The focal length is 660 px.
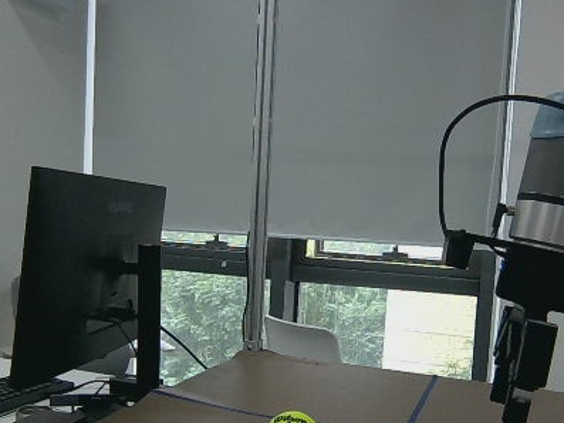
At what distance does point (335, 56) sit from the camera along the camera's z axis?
2.581m

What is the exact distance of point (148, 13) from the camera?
2806 mm

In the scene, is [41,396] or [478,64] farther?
[478,64]

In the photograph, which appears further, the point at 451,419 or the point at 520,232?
the point at 451,419

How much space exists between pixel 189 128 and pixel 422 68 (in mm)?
963

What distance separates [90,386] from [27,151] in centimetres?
145.5

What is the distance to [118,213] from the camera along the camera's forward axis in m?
1.179

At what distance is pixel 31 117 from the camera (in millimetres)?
2568

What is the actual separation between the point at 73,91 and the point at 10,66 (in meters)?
0.345

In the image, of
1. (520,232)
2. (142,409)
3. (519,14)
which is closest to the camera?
(520,232)

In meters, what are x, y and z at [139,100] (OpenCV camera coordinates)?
(-0.595, -0.466, 2.820)

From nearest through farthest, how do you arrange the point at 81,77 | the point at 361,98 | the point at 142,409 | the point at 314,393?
the point at 142,409
the point at 314,393
the point at 361,98
the point at 81,77

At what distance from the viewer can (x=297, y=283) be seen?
2.908 meters

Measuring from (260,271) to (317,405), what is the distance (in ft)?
1.440

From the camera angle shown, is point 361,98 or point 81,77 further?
point 81,77

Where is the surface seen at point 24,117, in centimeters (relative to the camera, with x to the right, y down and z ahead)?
(-96.5, -35.3, 252.9)

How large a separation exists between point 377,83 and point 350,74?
11.1 centimetres

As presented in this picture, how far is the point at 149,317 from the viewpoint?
1169 mm

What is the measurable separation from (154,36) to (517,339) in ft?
8.021

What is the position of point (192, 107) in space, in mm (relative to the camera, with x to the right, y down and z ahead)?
(-367, -427, 2754)

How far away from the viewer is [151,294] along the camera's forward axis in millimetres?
1167

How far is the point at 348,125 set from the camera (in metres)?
2.569

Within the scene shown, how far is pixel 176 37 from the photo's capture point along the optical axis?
109.03 inches
